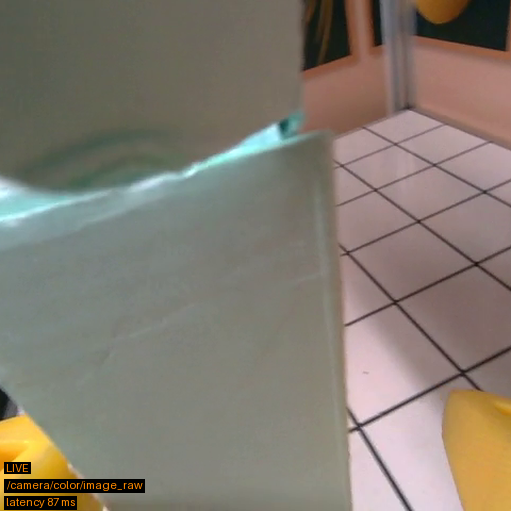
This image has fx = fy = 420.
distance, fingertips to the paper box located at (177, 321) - 5.5 cm.
